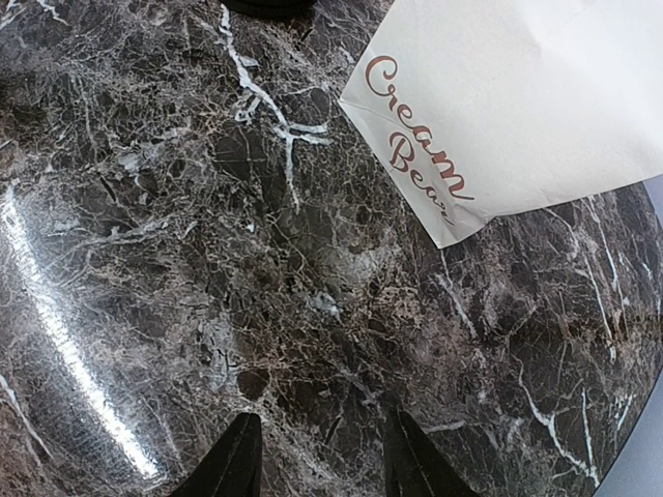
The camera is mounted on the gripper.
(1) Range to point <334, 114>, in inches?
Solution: 8.1 in
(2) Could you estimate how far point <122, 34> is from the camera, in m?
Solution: 0.183 m
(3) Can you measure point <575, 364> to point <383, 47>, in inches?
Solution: 10.3 in
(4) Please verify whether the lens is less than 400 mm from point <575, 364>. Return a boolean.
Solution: true
